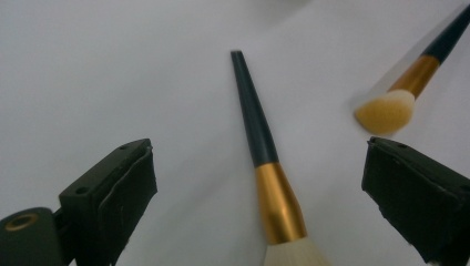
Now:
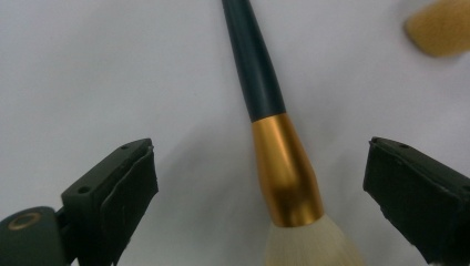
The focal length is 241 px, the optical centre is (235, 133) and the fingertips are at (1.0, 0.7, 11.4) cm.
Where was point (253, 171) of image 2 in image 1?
[252, 208]
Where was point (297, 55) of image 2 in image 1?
[286, 127]
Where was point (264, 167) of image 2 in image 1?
[263, 199]
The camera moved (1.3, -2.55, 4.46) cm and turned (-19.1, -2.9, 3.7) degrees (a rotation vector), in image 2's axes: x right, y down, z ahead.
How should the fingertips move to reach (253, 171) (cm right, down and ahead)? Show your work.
In image 1: (252, 208)
Lens distortion: small
Corrected for the turn = (252, 208) rotated by (19.1, 2.9, -3.7) degrees = (265, 124)
Shift in y = 124 − 171 = -47 px
Pixels from centre = 124 − 133 = -9 px
Depth = (focal length × move down − pixels from centre × move ahead) ÷ shift = (241 × (-2.55) − (-9) × 4.46) ÷ (-47) = (-614.55 − (-40.14)) ÷ (-47) = -574.41 ÷ (-47) = 12.2 cm
Right of the camera = (x − centre x) × depth ÷ focal length = (253 − 235) × 12.2 ÷ 241 = 0.9 cm
Down from the camera = (y − centre y) × depth ÷ focal length = (171 − 133) × 12.2 ÷ 241 = 1.9 cm
Offset = (right, down, depth) − fingertips = (0.9, 1.9, 12.2) − (1.0, 0.7, 11.4) = (-0.1, 1.2, 0.8) cm
Between the fingers? maybe
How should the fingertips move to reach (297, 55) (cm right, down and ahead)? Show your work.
In image 1: (286, 127)
Lens distortion: small
Corrected for the turn = (286, 127) rotated by (19.1, 2.9, -3.7) degrees = (300, 38)
Shift in y = 38 − 55 = -17 px
Pixels from centre = 38 − 133 = -95 px
Depth = (focal length × move down − pixels from centre × move ahead) ÷ shift = (241 × (-2.55) − (-95) × 4.46) ÷ (-17) = (-614.55 − (-423.7)) ÷ (-17) = -190.85 ÷ (-17) = 11.2 cm
Right of the camera = (x − centre x) × depth ÷ focal length = (297 − 235) × 11.2 ÷ 241 = 2.9 cm
Down from the camera = (y − centre y) × depth ÷ focal length = (55 − 133) × 11.2 ÷ 241 = -3.6 cm
Offset = (right, down, depth) − fingertips = (2.9, -3.6, 11.2) − (1.0, 0.7, 11.4) = (1.9, -4.3, -0.2) cm
Between the fingers? no
